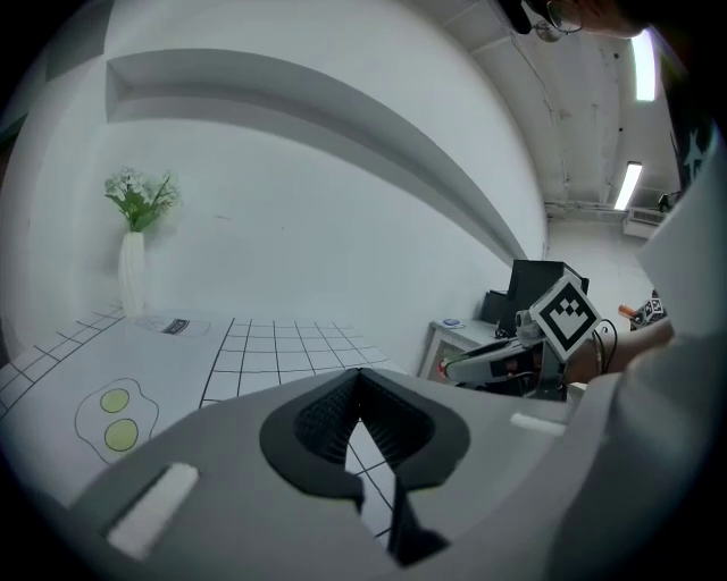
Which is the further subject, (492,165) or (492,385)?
(492,165)

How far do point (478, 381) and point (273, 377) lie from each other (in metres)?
0.31

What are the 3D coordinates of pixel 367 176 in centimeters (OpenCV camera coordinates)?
(2.0, -40.6, 55.1)

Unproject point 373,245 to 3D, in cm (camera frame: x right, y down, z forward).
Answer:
(4.2, -16.2, 62.3)

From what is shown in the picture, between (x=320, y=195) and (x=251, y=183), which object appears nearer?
(x=251, y=183)

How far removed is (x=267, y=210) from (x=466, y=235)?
1.05 meters

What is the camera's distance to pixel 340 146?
479 millimetres

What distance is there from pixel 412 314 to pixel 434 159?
70.7cm

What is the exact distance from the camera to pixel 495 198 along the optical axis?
80.4 centimetres

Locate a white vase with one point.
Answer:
(133, 274)

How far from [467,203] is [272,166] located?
3.299 ft

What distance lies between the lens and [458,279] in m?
0.97

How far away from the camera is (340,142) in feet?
1.56

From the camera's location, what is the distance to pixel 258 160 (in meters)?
0.38

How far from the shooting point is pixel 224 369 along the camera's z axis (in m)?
0.23

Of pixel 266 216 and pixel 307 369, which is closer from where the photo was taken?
pixel 307 369

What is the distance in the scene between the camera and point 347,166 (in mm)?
507

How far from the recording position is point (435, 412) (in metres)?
0.05
